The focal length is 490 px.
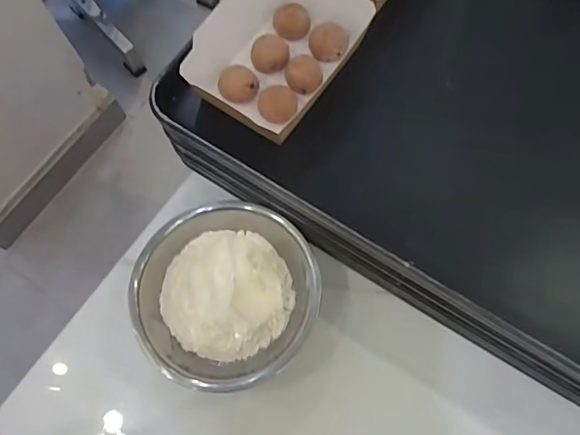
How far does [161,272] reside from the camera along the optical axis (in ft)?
1.672

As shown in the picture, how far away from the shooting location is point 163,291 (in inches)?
19.97

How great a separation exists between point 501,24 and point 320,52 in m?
0.218

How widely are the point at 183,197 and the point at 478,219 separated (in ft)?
1.149

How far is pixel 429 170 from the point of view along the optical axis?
1.961ft

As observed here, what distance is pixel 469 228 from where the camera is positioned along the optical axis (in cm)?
58.5

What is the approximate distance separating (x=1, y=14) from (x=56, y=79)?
0.223m

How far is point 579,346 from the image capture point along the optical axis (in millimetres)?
493

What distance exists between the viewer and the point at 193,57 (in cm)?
48.1

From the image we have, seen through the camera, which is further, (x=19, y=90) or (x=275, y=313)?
(x=19, y=90)

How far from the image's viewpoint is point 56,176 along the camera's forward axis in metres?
1.497

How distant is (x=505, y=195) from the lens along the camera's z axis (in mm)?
571

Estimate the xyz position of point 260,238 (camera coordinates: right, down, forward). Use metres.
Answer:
(-0.031, 0.023, 0.528)

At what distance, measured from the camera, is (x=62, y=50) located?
1328mm

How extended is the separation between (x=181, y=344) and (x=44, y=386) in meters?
0.147

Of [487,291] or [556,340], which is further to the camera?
[487,291]

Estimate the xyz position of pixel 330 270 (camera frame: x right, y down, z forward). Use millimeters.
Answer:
(44, 58, 525)

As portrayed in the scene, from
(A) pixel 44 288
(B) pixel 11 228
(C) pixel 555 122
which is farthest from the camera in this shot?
(A) pixel 44 288

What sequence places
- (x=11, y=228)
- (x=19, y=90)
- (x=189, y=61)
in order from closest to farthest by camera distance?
(x=189, y=61), (x=19, y=90), (x=11, y=228)

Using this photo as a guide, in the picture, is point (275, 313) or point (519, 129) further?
point (519, 129)

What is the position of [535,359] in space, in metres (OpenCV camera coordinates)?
(0.208, 0.120, 0.404)

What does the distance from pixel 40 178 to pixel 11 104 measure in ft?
0.847

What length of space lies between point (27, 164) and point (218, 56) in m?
1.123
